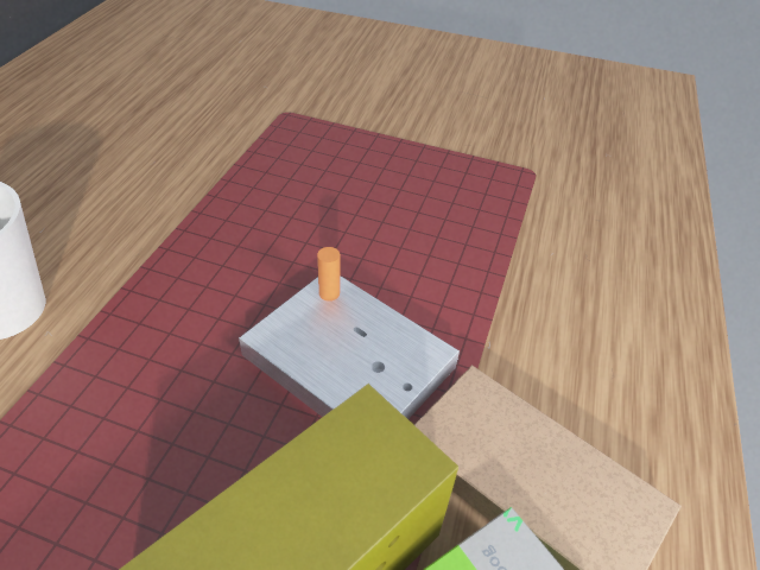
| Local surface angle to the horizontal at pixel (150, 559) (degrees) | 0 |
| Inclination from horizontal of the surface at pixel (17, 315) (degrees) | 82 |
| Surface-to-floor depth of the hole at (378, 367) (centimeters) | 0.7 |
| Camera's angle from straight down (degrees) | 44 |
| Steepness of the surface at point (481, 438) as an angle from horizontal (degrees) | 0 |
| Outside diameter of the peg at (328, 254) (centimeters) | 1.5 |
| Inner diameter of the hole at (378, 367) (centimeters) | 0.9 |
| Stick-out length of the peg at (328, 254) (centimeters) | 3.7 |
